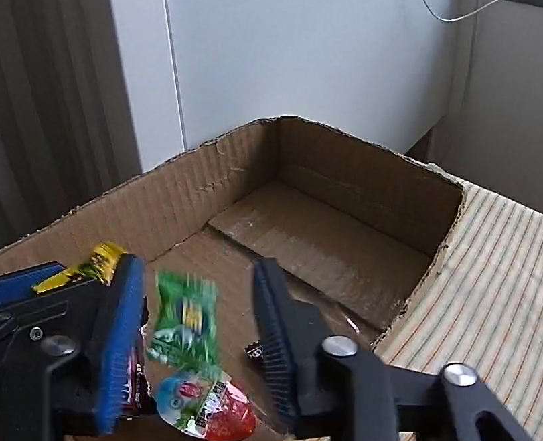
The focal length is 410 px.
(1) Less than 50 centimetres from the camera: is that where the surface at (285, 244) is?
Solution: Yep.
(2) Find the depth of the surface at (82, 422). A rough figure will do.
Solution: Roughly 6 centimetres.
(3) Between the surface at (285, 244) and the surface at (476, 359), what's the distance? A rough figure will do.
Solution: Roughly 15 centimetres.
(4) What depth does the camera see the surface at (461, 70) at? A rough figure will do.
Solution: Roughly 66 centimetres.
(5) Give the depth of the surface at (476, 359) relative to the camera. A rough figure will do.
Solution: Roughly 21 centimetres.
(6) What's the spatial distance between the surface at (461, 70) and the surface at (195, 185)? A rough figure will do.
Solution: Roughly 61 centimetres.
